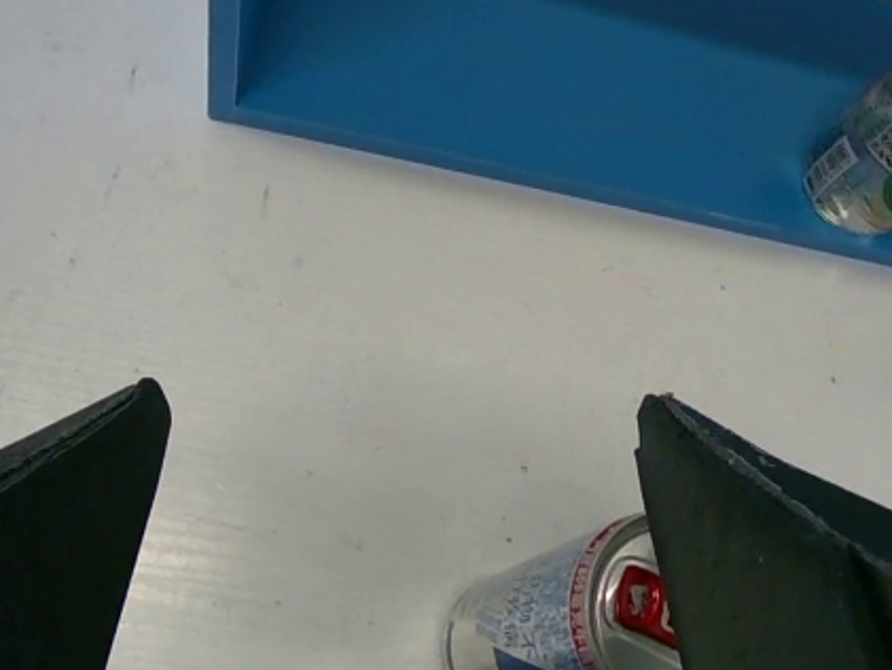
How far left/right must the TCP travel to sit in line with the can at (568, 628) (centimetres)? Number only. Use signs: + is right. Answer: +3.9
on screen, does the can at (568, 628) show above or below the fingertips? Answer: below
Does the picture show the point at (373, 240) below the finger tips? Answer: no
